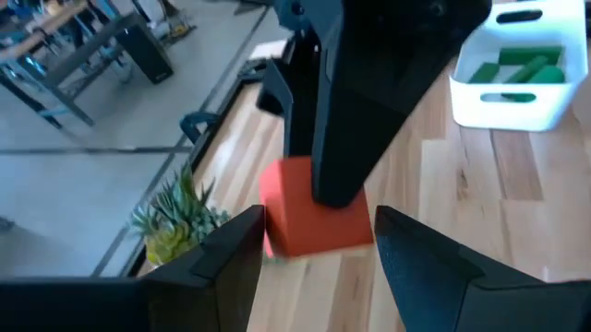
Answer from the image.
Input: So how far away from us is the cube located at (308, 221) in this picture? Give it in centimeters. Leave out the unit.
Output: 9.6
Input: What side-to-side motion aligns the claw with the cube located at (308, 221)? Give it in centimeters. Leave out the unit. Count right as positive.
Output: -0.6
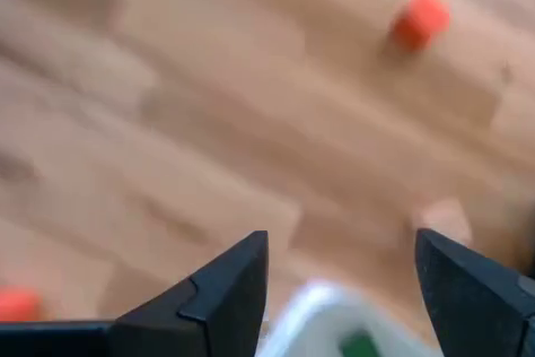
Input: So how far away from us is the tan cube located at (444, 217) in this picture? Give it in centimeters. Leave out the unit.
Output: 27.3
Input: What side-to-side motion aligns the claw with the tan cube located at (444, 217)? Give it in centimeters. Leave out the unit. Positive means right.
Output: +8.8
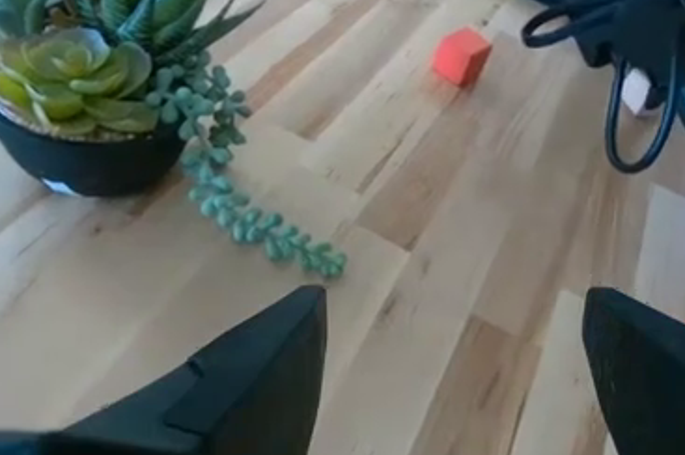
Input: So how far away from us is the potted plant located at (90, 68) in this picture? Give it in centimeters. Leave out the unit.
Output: 27.2
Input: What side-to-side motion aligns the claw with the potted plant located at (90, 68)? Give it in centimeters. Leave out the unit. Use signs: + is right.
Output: -15.5
